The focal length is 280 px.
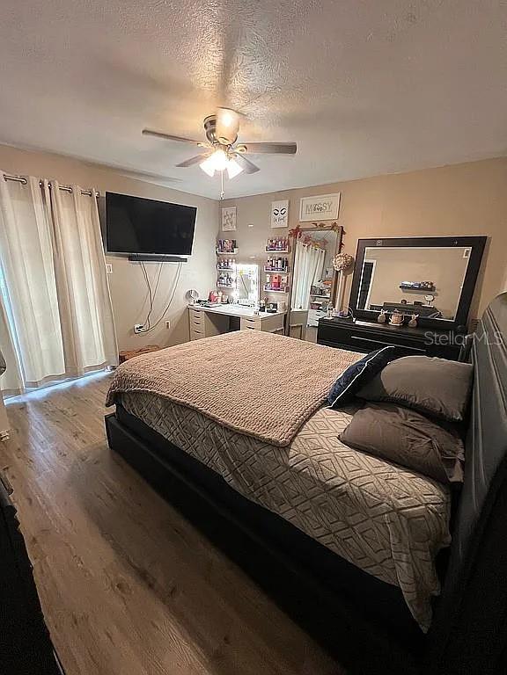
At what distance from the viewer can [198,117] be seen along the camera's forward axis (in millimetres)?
1982

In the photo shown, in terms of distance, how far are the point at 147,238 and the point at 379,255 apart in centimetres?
281

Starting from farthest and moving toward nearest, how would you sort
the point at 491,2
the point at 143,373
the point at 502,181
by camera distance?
the point at 502,181, the point at 143,373, the point at 491,2

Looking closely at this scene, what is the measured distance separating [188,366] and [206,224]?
321 centimetres

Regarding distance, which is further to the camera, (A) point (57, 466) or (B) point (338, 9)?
(A) point (57, 466)

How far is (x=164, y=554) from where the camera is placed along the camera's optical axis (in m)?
1.48

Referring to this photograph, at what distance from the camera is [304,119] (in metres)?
1.95

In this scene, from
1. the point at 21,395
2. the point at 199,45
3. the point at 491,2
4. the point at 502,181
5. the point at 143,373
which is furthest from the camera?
the point at 21,395

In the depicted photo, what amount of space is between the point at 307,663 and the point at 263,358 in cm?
158

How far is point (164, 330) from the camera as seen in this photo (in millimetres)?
4281

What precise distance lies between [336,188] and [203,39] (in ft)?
8.06

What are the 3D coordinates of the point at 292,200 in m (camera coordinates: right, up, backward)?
(0.52, 1.82, -3.75)

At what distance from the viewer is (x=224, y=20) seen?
3.86 ft

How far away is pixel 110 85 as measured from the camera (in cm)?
164

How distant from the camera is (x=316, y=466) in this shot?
1.12 m

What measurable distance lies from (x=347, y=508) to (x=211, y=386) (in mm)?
951

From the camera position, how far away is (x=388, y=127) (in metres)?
2.01

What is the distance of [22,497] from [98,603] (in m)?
0.96

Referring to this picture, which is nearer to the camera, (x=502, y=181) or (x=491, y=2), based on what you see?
(x=491, y=2)

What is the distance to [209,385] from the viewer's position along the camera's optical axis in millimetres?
1699

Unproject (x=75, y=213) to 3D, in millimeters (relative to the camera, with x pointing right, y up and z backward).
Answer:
(-1913, 1337, -3021)

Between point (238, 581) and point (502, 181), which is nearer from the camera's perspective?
point (238, 581)

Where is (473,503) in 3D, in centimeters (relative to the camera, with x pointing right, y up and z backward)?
(53, -40, -67)
